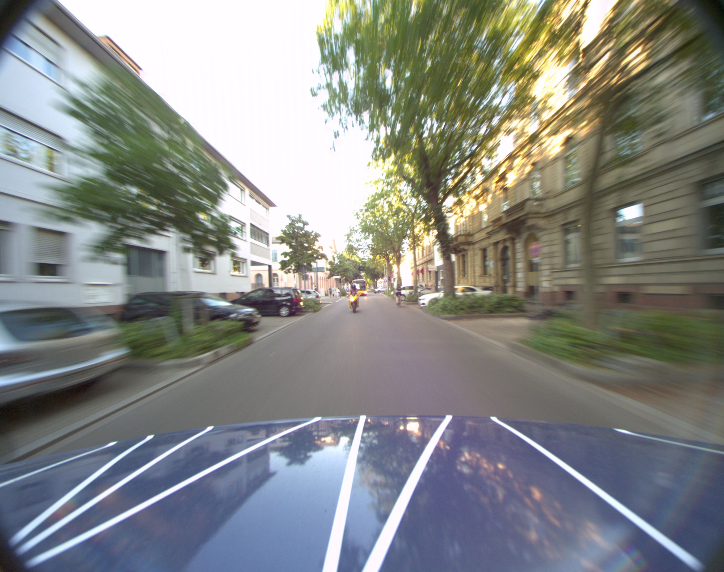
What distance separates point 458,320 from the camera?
10.5 meters

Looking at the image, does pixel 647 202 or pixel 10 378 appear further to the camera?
pixel 647 202

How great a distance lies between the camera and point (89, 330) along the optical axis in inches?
152

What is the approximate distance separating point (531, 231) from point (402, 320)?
9.41 metres

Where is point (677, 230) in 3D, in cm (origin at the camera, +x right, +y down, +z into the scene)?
(966, -179, 783)

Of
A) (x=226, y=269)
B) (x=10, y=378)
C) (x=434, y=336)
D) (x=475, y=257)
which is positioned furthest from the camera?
(x=475, y=257)

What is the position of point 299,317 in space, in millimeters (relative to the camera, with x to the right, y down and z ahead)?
(-3639, 1622, 14479)

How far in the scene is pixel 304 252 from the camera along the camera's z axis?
59.3ft

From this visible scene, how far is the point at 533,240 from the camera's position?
15050mm

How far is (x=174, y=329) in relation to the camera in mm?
6349

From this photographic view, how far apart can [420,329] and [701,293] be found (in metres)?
7.95

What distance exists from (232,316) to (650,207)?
1445 centimetres

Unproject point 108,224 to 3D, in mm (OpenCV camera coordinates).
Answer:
(-5068, -1275, 5061)

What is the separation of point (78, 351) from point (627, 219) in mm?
16695

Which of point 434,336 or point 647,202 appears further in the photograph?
point 647,202

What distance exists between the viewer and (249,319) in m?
8.87

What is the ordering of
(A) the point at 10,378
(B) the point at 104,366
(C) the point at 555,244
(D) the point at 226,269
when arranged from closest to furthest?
(A) the point at 10,378 < (B) the point at 104,366 < (C) the point at 555,244 < (D) the point at 226,269

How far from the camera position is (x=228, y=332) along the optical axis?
23.0 ft

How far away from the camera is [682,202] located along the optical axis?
7.69 meters

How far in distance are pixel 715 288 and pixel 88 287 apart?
19909mm

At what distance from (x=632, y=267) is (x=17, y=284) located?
64.9 ft

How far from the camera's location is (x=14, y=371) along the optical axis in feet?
9.43

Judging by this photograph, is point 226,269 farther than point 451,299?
Yes
